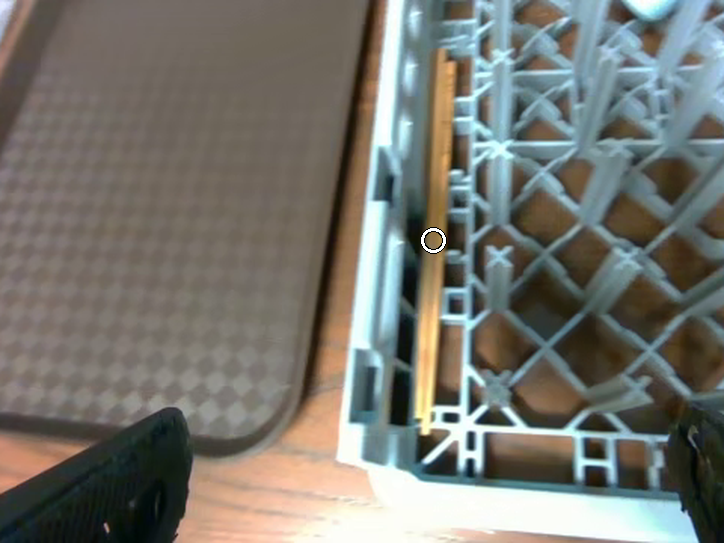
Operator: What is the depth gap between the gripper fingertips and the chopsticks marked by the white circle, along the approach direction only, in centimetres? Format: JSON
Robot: {"estimate_cm": 20.6}
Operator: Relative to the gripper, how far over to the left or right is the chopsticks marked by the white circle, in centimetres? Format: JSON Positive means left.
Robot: {"left_cm": -0.6}
